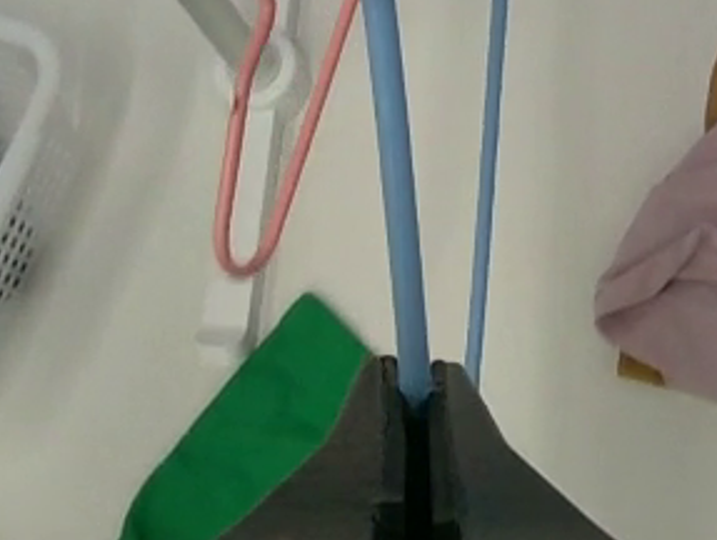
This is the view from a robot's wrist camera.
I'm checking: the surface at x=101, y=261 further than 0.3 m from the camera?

yep

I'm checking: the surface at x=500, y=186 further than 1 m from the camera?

nope

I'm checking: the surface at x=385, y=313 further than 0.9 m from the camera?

nope

